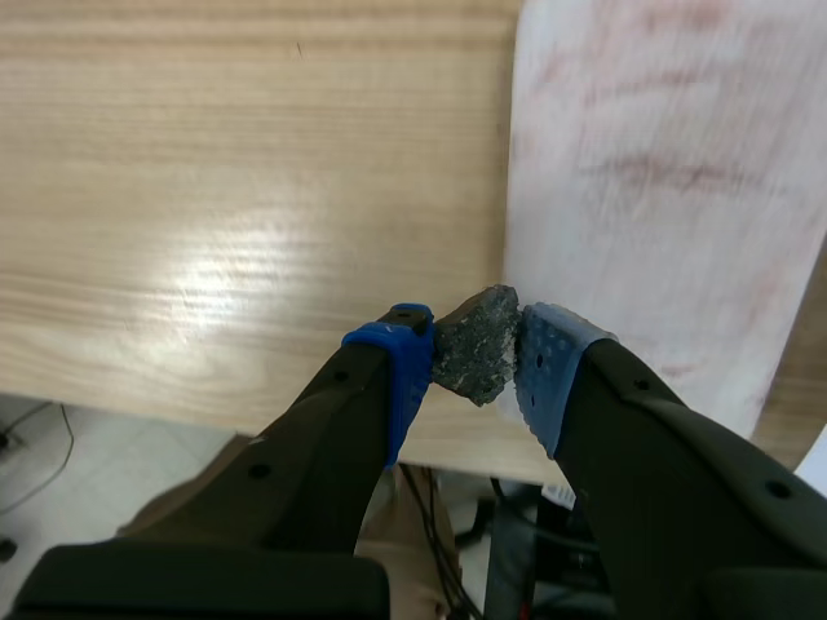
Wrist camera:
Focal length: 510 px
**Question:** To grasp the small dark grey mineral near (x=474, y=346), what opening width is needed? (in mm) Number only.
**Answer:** 22

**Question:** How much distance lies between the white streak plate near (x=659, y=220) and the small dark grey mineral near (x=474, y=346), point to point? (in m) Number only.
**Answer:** 0.057

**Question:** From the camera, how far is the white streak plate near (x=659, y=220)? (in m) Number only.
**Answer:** 0.107

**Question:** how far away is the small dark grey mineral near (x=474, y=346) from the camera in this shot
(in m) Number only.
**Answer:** 0.141

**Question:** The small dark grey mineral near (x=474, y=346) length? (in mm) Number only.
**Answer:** 32

